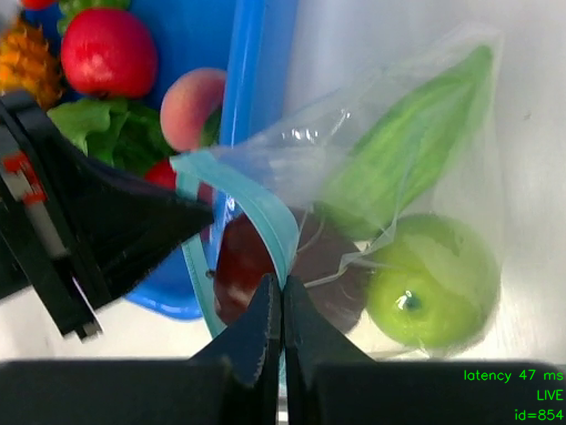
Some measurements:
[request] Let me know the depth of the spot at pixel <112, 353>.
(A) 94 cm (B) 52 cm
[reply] (B) 52 cm
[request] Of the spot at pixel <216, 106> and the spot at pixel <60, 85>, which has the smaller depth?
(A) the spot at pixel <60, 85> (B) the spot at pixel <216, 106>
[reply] (B) the spot at pixel <216, 106>
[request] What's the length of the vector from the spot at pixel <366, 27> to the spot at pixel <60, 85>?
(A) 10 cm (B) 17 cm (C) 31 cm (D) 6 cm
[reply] (C) 31 cm
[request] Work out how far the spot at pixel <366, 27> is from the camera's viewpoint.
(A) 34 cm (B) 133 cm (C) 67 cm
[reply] (A) 34 cm
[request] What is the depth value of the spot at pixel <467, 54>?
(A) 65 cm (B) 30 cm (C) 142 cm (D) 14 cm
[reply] (B) 30 cm
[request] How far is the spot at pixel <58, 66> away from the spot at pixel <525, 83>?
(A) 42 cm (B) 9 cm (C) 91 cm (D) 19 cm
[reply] (A) 42 cm
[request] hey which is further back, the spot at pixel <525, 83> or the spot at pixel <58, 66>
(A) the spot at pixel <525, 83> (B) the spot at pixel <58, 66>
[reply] (B) the spot at pixel <58, 66>
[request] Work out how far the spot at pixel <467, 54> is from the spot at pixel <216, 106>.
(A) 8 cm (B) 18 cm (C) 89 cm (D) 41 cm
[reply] (B) 18 cm
